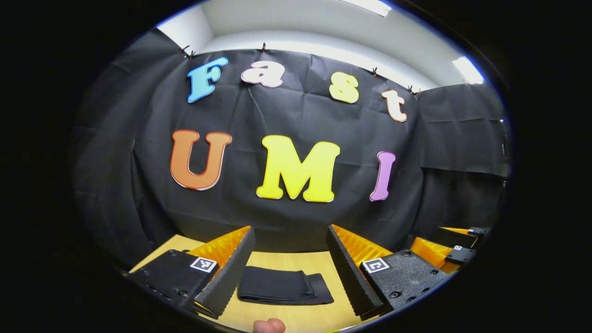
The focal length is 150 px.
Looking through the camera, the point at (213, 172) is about 54 cm away.
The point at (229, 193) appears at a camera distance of 56 cm.
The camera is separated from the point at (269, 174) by 58 cm.
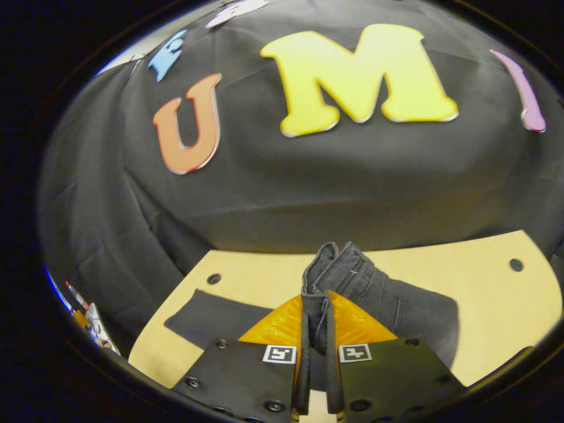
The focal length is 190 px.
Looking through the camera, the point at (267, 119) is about 38 cm away.
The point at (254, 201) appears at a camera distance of 50 cm.
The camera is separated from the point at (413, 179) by 31 cm.
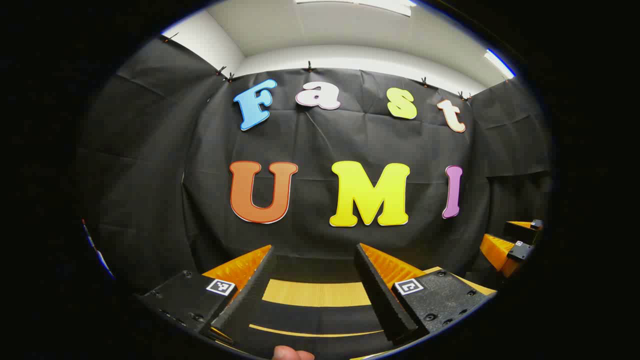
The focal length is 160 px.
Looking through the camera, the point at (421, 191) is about 69 cm away.
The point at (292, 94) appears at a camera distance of 73 cm.
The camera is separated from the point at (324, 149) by 69 cm.
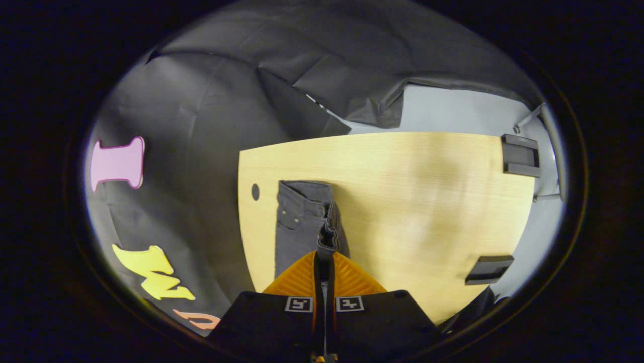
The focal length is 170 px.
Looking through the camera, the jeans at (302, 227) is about 32 cm away.
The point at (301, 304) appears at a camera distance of 6 cm.
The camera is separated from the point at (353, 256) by 26 cm.
